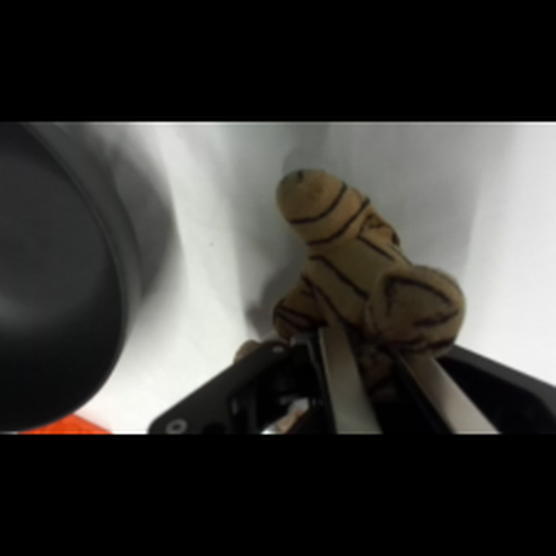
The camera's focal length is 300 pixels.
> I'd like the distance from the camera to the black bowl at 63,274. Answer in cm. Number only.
17.8
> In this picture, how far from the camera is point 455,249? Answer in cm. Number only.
16.8
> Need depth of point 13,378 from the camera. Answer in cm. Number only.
17.2
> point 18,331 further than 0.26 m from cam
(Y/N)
N
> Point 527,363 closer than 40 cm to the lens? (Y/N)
Y
